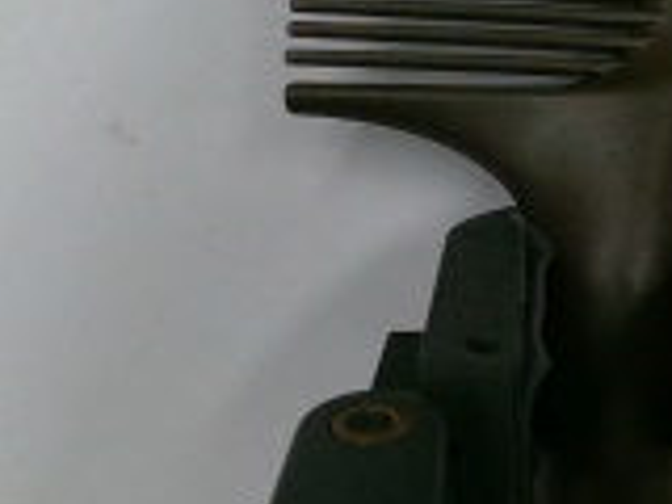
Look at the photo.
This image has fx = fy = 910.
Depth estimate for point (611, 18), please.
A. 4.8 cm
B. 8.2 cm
B.

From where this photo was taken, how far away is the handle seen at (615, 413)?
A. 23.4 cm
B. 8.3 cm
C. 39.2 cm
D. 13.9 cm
B.

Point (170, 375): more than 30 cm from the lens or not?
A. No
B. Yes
A.

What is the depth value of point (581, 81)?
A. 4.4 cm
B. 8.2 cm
B.

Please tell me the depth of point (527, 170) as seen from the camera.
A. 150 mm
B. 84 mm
B.

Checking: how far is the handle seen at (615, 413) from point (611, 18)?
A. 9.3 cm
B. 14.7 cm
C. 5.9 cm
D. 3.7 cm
D.

